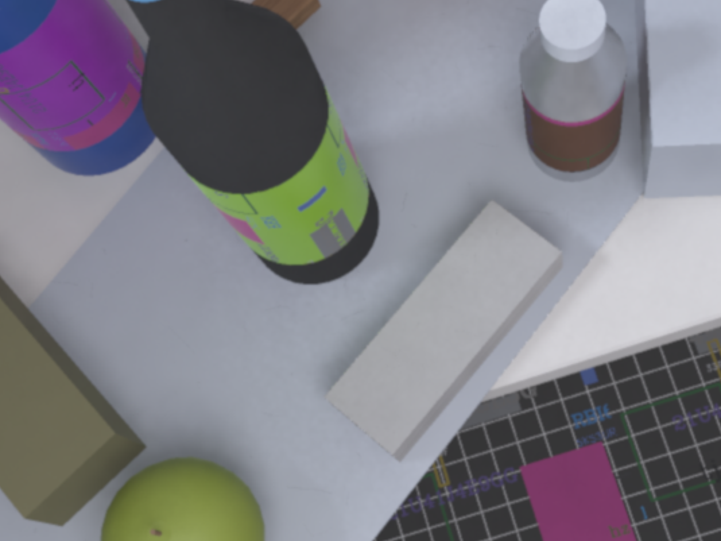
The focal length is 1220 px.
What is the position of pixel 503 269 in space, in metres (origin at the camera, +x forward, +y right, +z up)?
(0.644, 0.076, 0.001)

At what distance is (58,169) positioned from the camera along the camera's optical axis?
741 millimetres

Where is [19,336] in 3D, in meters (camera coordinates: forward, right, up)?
(0.659, -0.183, -0.035)

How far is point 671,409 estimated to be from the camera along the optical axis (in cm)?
126.0

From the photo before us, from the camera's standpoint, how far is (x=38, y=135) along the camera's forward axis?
2.225 feet

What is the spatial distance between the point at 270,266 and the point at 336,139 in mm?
128

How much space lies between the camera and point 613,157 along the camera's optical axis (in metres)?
0.678

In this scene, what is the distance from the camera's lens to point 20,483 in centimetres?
63.5

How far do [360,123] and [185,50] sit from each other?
259 mm

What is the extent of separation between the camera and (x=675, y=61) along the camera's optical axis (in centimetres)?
61.0

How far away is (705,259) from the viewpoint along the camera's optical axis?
2.163 feet

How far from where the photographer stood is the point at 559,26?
556 mm

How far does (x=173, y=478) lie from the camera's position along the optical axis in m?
0.602

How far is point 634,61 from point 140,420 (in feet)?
1.134

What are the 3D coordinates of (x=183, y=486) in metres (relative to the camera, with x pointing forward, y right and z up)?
(0.598, -0.086, -0.106)
